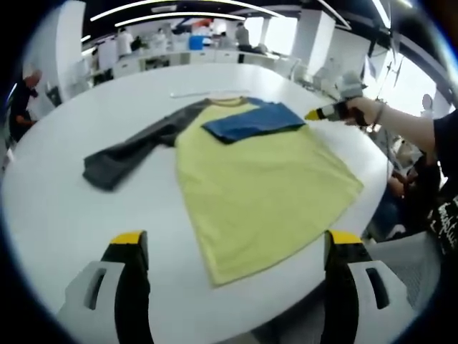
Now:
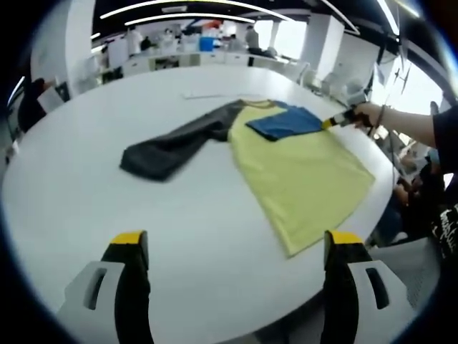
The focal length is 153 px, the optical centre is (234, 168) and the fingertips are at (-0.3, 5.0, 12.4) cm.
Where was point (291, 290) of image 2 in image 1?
[280, 293]
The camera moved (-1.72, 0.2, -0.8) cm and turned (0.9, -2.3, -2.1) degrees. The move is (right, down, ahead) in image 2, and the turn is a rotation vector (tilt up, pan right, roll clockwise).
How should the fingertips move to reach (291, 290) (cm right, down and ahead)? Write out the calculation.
In image 1: (280, 293)
Lens distortion: significant, but it mostly cancels in the depth
Without the rotation = (280, 293) rotated by (-0.9, 2.3, 2.1) degrees = (283, 300)
Shift in y = 300 - 290 = 10 px
Pixels from centre = 300 - 168 = 132 px
Depth = (focal length × move down - pixels from centre × move ahead) / shift = (153 × 0.2 - 132 × (-0.8)) / 10 = (30.6 - (-105.6)) / 10 = 136.2 / 10 = 13.6 cm
Right of the camera ≈ 7.1 cm
Down from the camera ≈ 15.4 cm
Offset = (right, down, depth) - fingertips = (7.1, 15.4, 13.6) - (-0.3, 5.0, 12.4) = (7.4, 10.4, 1.2) cm
Between the fingers? no
